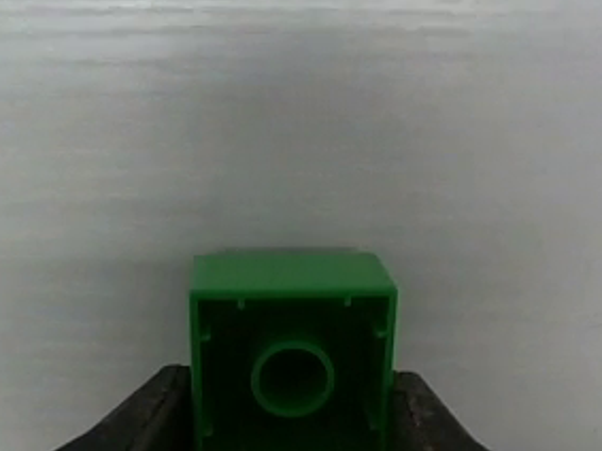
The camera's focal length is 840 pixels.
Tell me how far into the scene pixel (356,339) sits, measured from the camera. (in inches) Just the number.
5.4
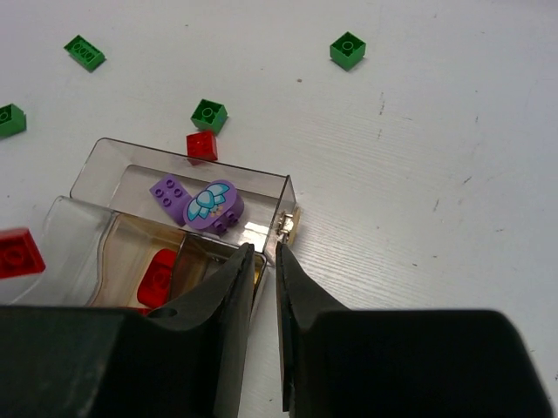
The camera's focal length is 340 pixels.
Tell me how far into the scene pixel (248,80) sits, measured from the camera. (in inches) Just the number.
17.8
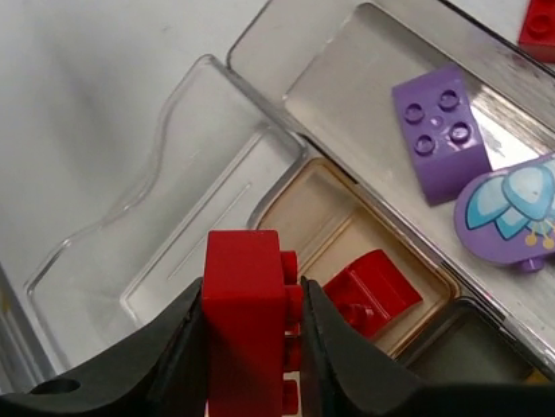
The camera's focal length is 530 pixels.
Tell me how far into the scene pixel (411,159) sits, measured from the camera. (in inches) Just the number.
10.4
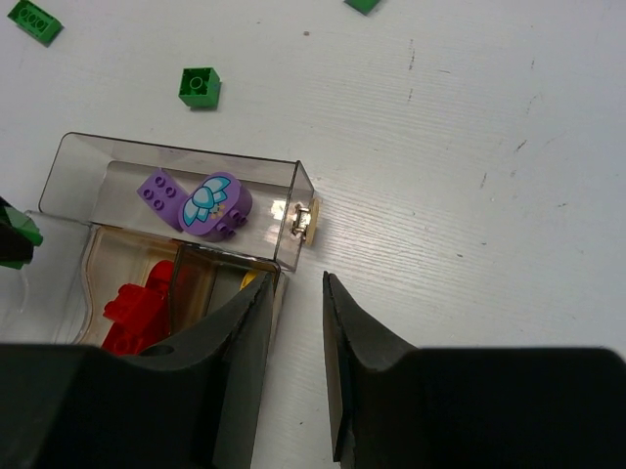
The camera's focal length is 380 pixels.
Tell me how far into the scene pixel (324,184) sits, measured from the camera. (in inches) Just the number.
13.9
